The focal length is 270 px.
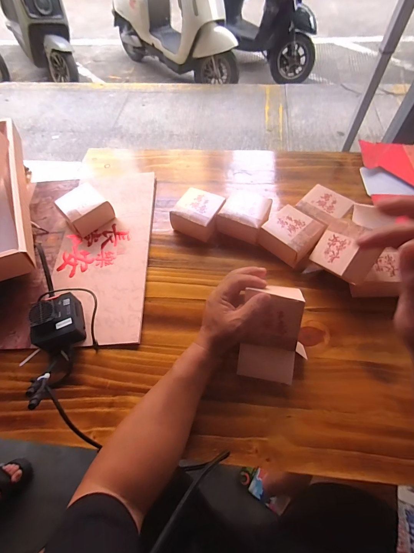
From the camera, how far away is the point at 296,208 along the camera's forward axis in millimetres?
557

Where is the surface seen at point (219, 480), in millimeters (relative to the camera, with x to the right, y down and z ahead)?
(42, 711, 950)

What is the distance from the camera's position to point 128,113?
2.416 meters

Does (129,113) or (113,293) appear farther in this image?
(129,113)

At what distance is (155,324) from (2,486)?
1.069 m

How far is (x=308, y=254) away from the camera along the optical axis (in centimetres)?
50.7

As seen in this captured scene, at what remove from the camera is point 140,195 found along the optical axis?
0.644 metres

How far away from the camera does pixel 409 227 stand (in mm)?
229

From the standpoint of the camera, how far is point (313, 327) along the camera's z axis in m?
0.470

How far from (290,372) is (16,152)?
0.719m

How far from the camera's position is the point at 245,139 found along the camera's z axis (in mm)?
2113

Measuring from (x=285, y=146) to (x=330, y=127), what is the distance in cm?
44.4

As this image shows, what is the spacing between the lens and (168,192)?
2.184 feet

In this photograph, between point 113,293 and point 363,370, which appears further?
point 113,293

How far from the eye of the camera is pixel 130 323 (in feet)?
1.600

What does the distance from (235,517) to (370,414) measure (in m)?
0.813

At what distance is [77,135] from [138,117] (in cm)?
53.9

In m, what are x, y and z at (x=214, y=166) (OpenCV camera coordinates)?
(0.019, -0.282, 0.700)

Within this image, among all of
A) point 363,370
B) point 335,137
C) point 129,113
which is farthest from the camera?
point 129,113

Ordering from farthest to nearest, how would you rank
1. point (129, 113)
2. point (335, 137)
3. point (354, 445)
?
point (129, 113)
point (335, 137)
point (354, 445)

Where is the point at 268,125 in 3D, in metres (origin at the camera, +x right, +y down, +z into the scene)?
(0.501, -1.229, 2.213)

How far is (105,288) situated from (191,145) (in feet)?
6.210

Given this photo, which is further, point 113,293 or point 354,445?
point 113,293
